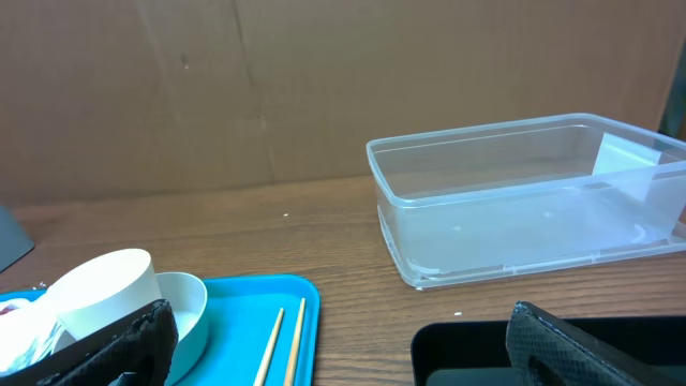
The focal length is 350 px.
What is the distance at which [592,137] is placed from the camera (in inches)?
18.33

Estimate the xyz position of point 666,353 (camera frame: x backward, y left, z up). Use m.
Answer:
(-0.249, -0.235, -0.116)

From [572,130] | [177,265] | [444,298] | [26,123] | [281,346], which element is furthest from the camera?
[26,123]

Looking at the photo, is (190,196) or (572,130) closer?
(572,130)

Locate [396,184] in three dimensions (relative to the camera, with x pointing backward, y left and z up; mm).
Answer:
(-500, -81, 9)

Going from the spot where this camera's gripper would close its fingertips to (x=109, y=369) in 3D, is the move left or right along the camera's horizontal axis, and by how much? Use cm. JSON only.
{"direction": "left", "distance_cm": 4.6}

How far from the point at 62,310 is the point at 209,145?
1.322ft

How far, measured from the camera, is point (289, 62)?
0.548 m

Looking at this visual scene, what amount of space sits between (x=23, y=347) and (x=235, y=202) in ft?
1.089

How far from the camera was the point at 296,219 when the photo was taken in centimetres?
51.9

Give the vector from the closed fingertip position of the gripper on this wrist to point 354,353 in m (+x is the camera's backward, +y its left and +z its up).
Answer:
(-0.204, -0.013, -0.105)

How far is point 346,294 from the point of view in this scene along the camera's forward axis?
1.198 feet

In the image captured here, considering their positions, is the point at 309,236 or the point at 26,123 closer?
the point at 309,236

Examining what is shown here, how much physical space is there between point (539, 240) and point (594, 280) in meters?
0.062

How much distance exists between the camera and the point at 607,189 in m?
0.321

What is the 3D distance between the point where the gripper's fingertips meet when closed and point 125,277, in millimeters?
253

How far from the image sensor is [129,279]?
0.273m

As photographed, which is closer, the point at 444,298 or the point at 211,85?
the point at 444,298

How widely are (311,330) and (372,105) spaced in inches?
15.21

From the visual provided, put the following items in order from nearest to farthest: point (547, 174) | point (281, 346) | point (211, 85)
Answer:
point (281, 346) < point (547, 174) < point (211, 85)

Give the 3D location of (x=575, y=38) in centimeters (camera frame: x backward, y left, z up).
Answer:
(-51.9, -35.5, 23.1)

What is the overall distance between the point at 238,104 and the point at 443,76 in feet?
1.106

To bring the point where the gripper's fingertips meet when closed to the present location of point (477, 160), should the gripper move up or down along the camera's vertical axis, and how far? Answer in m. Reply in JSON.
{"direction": "up", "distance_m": 0.080}

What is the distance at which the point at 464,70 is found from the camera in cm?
54.6

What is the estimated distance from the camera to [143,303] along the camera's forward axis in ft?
0.902

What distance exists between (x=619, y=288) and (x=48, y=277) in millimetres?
667

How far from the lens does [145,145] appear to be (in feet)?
2.036
